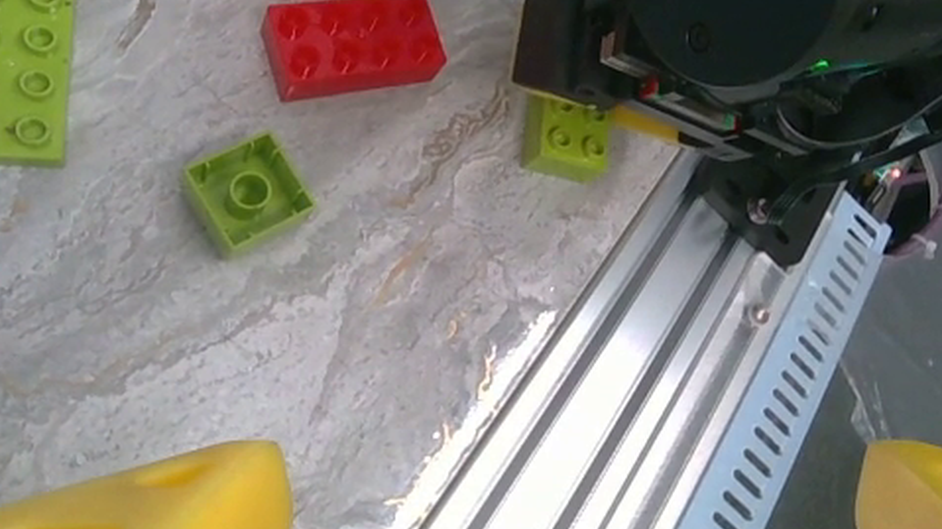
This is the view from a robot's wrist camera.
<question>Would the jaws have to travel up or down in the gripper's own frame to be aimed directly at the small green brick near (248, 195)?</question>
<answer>down</answer>
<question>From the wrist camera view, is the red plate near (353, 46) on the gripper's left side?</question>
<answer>yes</answer>
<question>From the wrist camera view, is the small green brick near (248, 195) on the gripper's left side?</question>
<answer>yes</answer>
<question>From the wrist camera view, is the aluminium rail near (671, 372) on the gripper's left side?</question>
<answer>no</answer>
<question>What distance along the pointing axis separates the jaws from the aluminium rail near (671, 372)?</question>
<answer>about 20.6 cm</answer>
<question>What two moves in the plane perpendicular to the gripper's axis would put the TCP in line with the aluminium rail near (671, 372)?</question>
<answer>right 4.5 cm, down 14.7 cm</answer>
